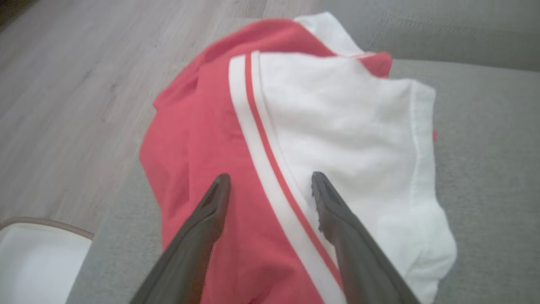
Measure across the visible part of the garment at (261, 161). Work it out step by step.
True span ~ 17.4 cm
Edges: (141, 162), (432, 160)
Apparent span = sqrt((432 - 141)**2 + (162 - 160)**2) = 291 px
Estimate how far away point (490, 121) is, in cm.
15.0
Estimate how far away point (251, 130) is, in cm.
10.9
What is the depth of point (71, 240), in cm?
41.2
